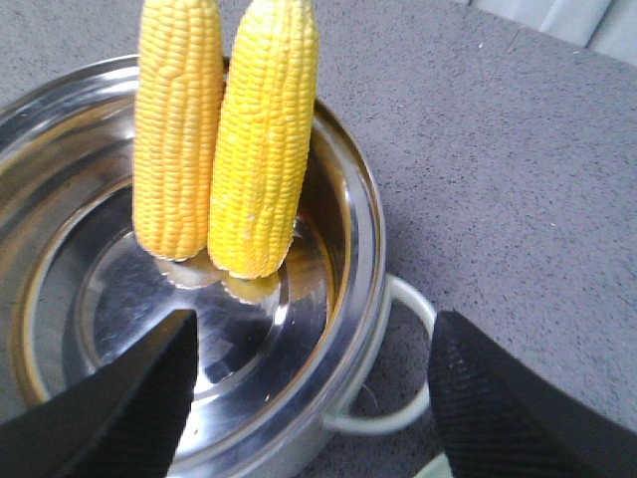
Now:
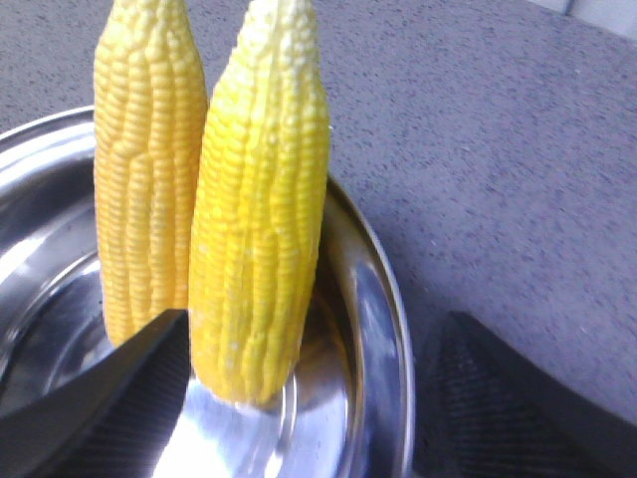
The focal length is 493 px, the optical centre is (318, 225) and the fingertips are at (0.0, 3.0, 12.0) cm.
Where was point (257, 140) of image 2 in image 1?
[276, 49]
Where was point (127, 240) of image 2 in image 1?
[166, 145]
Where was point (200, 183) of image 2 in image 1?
[229, 90]
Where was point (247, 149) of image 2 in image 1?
[269, 56]
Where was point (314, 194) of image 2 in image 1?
[310, 93]
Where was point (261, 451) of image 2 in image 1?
[269, 309]
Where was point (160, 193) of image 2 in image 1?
[193, 107]
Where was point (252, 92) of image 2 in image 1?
[273, 16]
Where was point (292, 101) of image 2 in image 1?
[298, 22]
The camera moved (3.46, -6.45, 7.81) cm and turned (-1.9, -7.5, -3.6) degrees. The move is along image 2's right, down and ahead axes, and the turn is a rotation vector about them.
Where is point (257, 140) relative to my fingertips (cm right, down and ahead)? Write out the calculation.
Match in image 1: (276, 49)
Lens distortion: small
Corrected for the turn = (276, 49) rotated by (1.9, 7.5, 3.6) degrees = (352, 30)
Disparity in y = 30 - 140 = -110 px
Pixels from centre = 30 - 225 = -195 px
Depth = (focal length · move down - pixels from centre · move ahead) / disparity = (493 · (-6.45) - (-195) · 7.81) / (-110) = (-3179.85 - (-1522.95)) / (-110) = -1656.9 / (-110) = 15.1 cm
Right of the camera = (x - centre x) · depth / focal length = (257 - 318) · 15.1 / 493 = -1.9 cm
Down from the camera = (y - centre y) · depth / focal length = (140 - 225) · 15.1 / 493 = -2.6 cm
Offset = (right, down, depth) - fingertips = (-1.9, -2.6, 15.1) - (0.0, 3.0, 12.0) = (-1.9, -5.6, 3.1) cm
Would closing now pinch that exact spot? no
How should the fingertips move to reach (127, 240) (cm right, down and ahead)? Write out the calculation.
Match in image 1: (166, 145)
Lens distortion: small
Corrected for the turn = (166, 145) rotated by (1.9, 7.5, 3.6) degrees = (239, 124)
Disparity in y = 124 - 240 = -116 px
Pixels from centre = 124 - 225 = -101 px
Depth = (focal length · move down - pixels from centre · move ahead) / disparity = (493 · (-6.45) - (-101) · 7.81) / (-116) = (-3179.85 - (-788.81)) / (-116) = -2391.04 / (-116) = 20.6 cm
Right of the camera = (x - centre x) · depth / focal length = (127 - 318) · 20.6 / 493 = -8.0 cm
Down from the camera = (y - centre y) · depth / focal length = (240 - 225) · 20.6 / 493 = 0.6 cm
Offset = (right, down, depth) - fingertips = (-8.0, 0.6, 20.6) - (0.0, 3.0, 12.0) = (-8.0, -2.4, 8.6) cm
Would closing now pinch that exact spot? no
